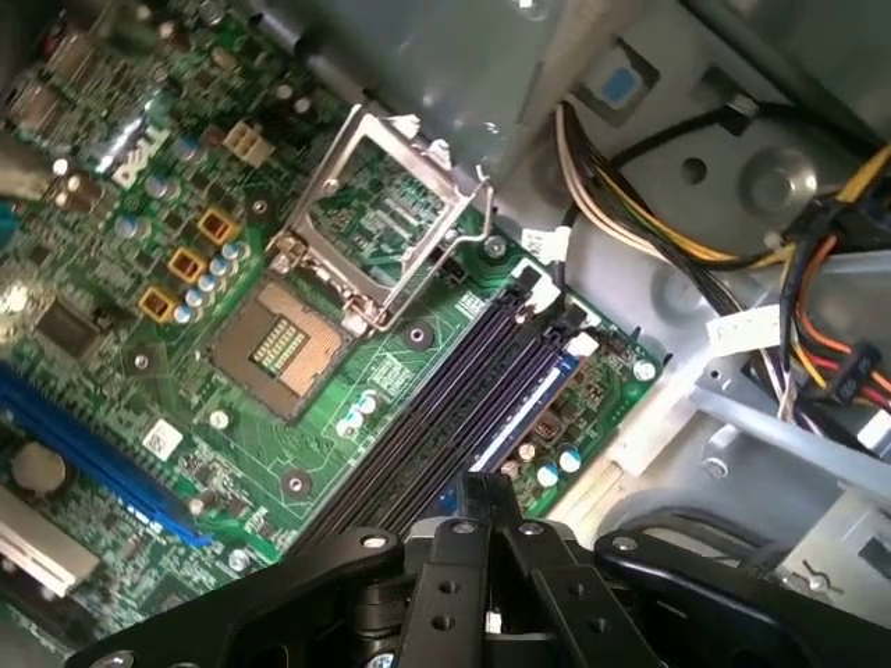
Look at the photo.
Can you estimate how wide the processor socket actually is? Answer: roughly 4 centimeters
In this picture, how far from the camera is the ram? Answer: roughly 20 centimeters
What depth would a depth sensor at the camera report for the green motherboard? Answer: roughly 21 centimeters
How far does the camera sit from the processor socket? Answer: roughly 21 centimeters
